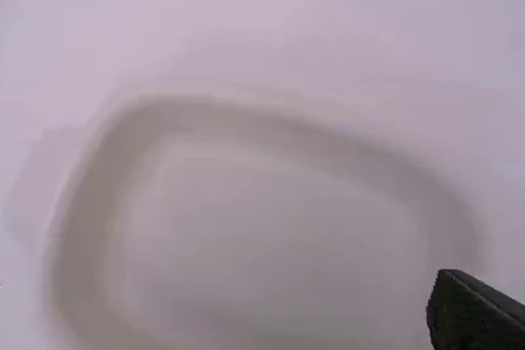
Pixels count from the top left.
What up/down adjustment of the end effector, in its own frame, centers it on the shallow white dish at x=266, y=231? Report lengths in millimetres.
down 77 mm
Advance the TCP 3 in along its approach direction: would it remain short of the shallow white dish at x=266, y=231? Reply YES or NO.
YES
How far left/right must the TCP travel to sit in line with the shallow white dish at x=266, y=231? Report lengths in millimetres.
right 28 mm
